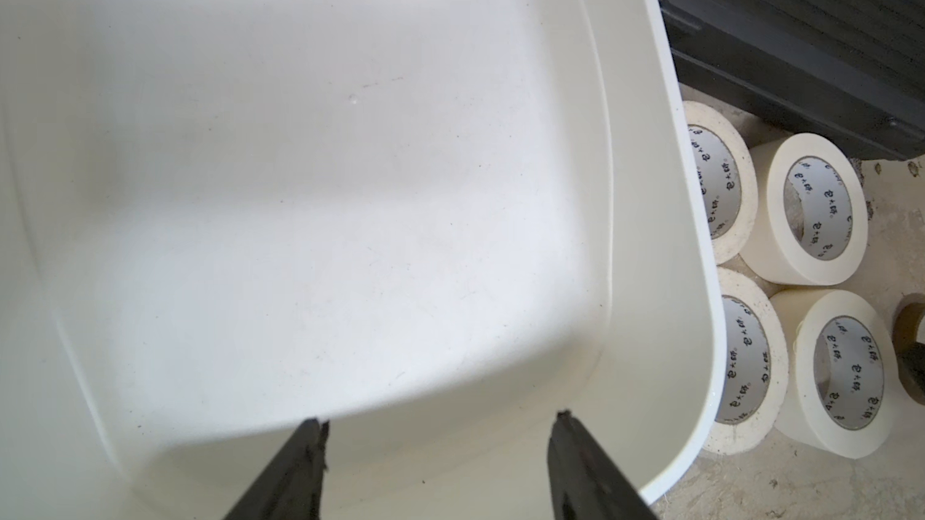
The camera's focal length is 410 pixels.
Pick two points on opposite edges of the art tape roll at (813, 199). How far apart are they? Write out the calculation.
Real span ≈ 11.9 cm
Edges: (799, 285), (815, 134)
Span in the image = √((815 − 799)² + (285 − 134)²) = 152 px
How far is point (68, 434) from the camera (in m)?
0.17
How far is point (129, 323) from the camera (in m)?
0.21
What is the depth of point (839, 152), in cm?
35.2
